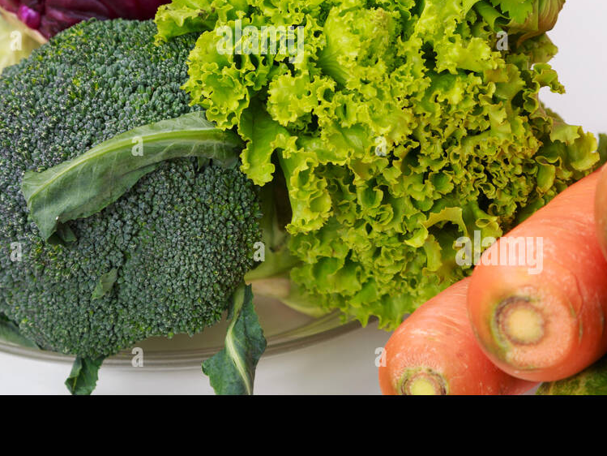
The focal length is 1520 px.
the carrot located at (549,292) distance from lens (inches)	23.5
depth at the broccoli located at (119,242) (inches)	26.5
